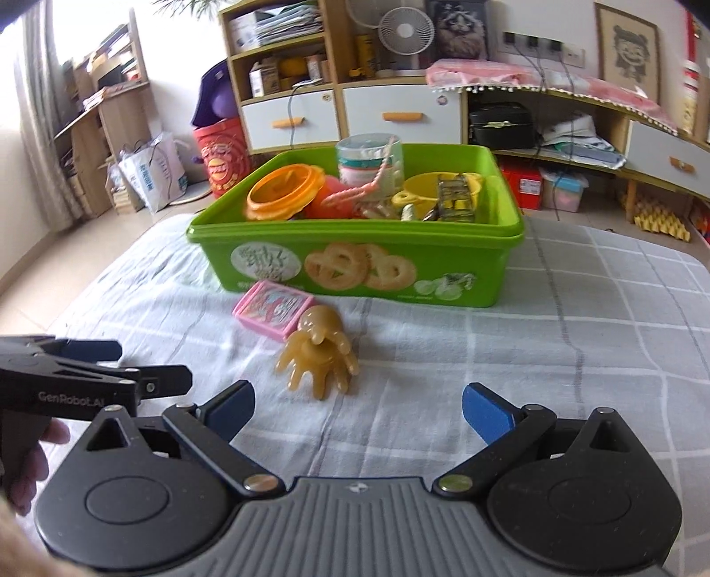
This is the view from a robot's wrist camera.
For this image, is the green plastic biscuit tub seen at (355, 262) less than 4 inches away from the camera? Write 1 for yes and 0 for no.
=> 0
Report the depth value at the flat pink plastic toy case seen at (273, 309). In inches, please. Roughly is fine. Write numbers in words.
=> Nine inches.
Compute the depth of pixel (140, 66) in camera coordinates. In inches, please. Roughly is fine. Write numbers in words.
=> Forty-four inches.
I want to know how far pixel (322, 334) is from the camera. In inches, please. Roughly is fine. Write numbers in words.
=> Seven inches.
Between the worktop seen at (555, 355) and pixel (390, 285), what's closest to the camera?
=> The worktop seen at (555, 355).
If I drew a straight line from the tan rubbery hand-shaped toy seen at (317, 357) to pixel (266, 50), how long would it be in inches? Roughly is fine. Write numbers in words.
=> Forty-five inches.
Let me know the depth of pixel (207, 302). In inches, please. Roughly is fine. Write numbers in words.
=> Ten inches.
